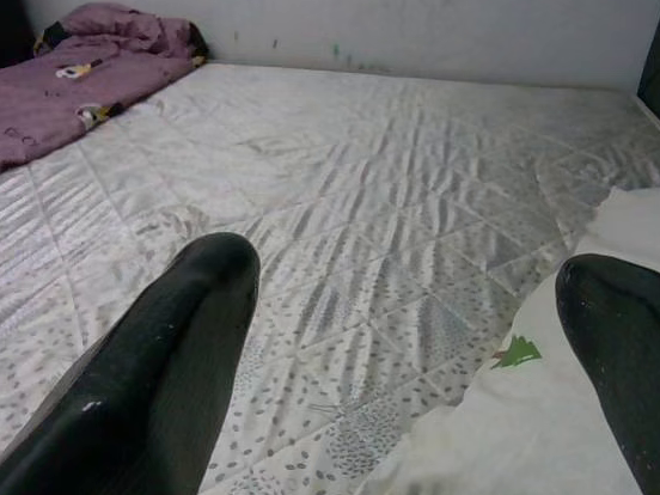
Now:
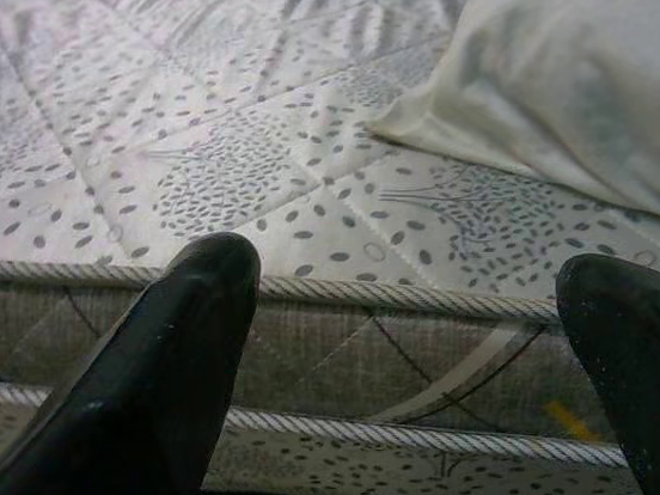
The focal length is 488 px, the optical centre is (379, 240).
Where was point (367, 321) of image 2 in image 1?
out of view
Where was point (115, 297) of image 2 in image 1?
out of view
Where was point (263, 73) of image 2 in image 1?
[274, 420]
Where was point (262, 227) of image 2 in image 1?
out of view
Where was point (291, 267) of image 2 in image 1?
out of view
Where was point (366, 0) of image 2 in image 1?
[361, 320]
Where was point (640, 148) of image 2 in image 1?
out of view
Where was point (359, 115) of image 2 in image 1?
[338, 486]
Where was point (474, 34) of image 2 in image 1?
[414, 481]
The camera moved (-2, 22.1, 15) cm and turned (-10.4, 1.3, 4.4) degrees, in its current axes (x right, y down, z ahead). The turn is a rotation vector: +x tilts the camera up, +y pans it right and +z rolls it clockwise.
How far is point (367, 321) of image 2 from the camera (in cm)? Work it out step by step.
In image 1: out of view, so can't triangulate
Depth by eye ~ 21.5 cm
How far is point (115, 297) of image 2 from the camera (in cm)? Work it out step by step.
In image 1: out of view, so can't triangulate
Depth by eye ~ 22.6 cm
